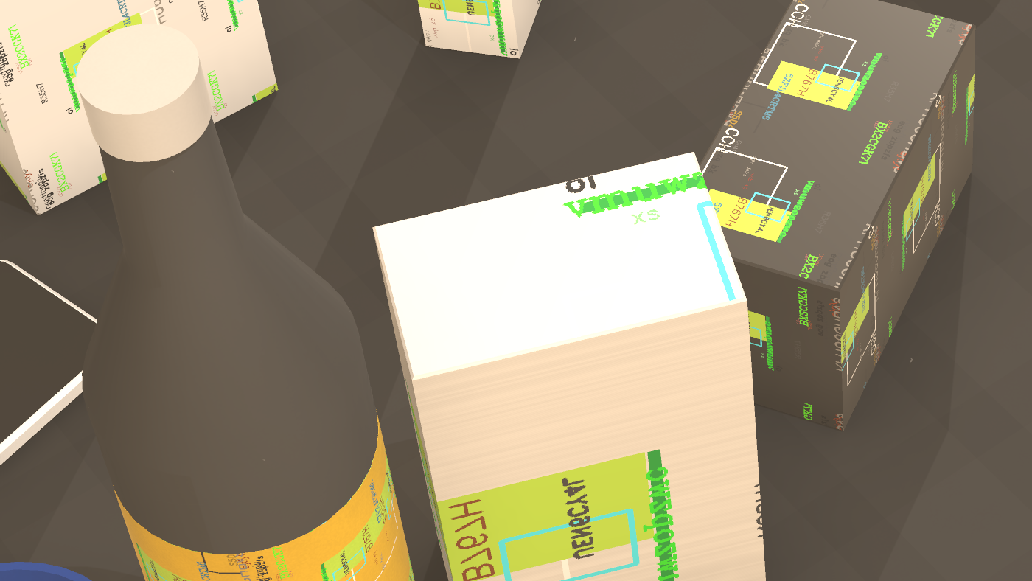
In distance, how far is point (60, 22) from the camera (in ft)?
3.486

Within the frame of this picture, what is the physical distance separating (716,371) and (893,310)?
0.174m

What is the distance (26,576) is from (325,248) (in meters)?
0.178

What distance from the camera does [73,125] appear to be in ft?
3.602

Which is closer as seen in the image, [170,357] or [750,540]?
[170,357]

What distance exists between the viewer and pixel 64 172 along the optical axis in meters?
1.111

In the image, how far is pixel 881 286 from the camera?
1.011 meters

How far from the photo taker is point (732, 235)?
98.1 cm

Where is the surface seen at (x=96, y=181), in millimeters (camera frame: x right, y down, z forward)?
(-154, -40, 1123)

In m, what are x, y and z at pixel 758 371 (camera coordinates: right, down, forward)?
(0.081, 0.027, 1.015)

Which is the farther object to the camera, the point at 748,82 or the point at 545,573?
the point at 748,82

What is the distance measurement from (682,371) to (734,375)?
17mm

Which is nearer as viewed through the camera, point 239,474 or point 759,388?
point 239,474

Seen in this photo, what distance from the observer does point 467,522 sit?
906mm

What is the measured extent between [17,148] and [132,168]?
356 millimetres

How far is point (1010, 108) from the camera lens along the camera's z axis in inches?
43.47

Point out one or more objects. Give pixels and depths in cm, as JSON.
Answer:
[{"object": "box", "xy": [581, 381], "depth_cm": 86.8}]

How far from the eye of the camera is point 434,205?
1102mm
